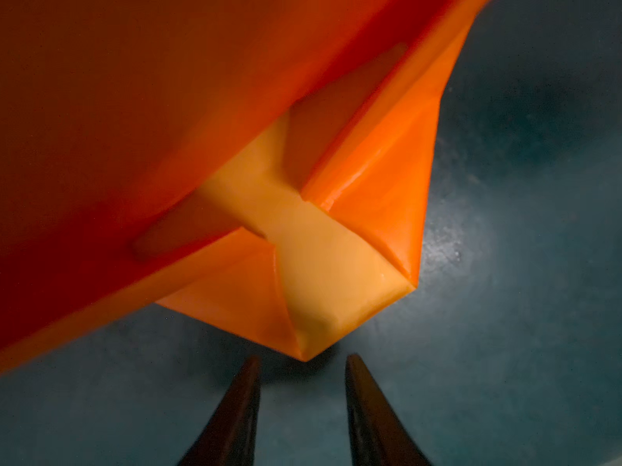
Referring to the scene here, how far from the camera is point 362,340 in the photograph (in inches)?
4.24

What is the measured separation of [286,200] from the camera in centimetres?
8.9

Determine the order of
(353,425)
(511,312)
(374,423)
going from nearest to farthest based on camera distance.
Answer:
(374,423), (353,425), (511,312)

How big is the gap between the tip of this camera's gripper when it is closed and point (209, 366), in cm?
3.7

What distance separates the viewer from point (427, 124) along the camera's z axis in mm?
87

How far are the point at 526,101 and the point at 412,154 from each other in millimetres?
47

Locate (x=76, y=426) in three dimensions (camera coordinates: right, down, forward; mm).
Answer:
(-94, 73, 103)

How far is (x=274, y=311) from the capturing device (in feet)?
0.32

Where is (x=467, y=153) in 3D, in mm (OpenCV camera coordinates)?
(57, -27, 96)

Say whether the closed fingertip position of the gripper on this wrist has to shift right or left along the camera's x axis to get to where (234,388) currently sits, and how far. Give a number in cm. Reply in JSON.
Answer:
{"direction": "left", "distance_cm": 1.8}

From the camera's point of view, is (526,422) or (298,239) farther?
(526,422)

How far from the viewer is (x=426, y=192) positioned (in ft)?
0.30

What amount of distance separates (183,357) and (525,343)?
14.1 cm

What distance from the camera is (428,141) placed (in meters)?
0.09

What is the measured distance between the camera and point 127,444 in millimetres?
107

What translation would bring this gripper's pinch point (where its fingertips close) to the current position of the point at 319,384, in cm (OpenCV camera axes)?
(0.7, 1.1, 1.4)

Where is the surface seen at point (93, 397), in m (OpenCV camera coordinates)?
(-0.086, 0.061, 0.102)

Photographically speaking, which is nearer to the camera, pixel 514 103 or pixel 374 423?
pixel 374 423

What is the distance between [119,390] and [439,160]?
5.86 inches

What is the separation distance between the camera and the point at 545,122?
0.317ft

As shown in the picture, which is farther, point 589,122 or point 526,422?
point 526,422

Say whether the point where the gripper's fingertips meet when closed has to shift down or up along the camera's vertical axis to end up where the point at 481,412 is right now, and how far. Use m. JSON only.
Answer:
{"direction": "down", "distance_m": 0.026}

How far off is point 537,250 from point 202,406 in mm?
147

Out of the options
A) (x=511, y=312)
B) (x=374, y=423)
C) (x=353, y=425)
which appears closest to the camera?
(x=374, y=423)

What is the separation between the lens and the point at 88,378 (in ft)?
0.33

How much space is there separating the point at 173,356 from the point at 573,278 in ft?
0.54

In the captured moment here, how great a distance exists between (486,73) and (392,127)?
4.1cm
